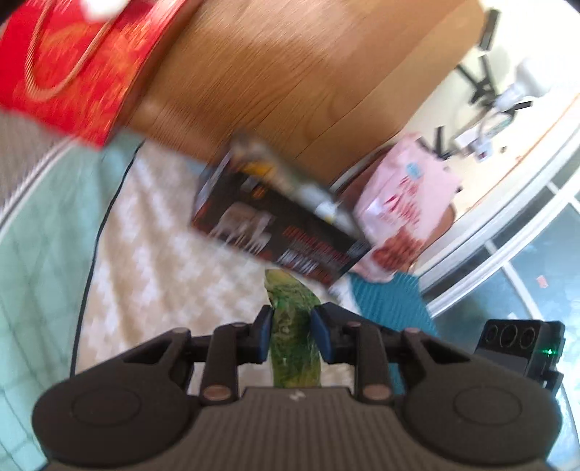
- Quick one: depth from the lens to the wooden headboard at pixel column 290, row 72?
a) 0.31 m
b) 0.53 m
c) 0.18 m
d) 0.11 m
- a
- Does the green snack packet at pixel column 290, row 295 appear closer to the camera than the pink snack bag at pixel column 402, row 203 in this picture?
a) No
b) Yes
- b
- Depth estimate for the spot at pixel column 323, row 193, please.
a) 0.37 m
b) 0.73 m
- a
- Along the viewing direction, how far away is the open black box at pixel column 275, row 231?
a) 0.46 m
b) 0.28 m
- b
